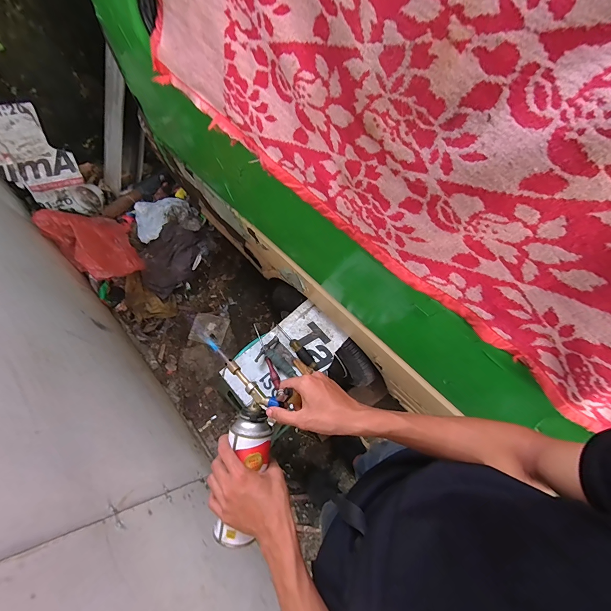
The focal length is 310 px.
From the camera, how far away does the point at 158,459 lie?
80.8 cm

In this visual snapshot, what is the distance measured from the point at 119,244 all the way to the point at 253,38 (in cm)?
111.2

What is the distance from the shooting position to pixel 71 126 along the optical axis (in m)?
1.416

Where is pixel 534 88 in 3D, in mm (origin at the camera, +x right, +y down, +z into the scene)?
(213, -202, 293)

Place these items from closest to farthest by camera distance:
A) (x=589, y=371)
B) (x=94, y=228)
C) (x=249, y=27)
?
(x=589, y=371)
(x=249, y=27)
(x=94, y=228)

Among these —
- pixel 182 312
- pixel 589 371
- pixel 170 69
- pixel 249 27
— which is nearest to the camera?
pixel 589 371

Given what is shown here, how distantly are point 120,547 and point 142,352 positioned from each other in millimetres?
1001

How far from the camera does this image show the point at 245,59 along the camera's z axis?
1.695 feet

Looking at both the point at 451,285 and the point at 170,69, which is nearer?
the point at 451,285

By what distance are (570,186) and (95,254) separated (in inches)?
56.89

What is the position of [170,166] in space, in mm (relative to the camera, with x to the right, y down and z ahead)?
(-471, -484, 1097)

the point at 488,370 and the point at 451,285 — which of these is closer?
the point at 451,285

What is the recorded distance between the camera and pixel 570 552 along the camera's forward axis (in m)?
0.213

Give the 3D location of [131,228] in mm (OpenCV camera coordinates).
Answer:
(-805, -357, 1450)

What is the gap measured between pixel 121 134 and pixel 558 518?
176.6 cm

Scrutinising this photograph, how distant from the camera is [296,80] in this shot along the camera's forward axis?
470mm

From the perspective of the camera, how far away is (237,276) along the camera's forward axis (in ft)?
5.221

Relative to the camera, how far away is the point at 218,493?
0.440 metres

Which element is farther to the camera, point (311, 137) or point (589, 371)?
point (311, 137)

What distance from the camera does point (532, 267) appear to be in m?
0.389

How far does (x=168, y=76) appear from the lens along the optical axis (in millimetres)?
661

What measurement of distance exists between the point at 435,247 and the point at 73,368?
33.00 inches

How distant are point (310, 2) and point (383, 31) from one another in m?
0.116
